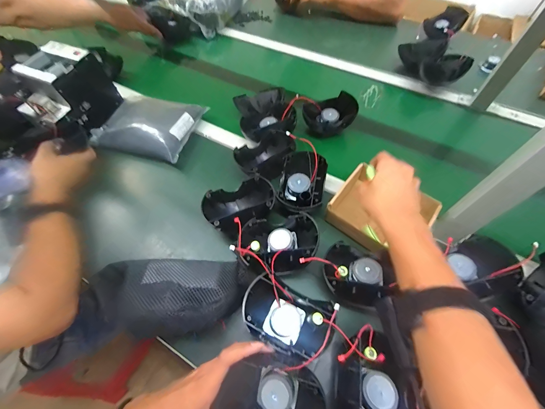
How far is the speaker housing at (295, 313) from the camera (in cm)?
37.3
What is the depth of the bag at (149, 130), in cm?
62.4
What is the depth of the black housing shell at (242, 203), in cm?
48.3
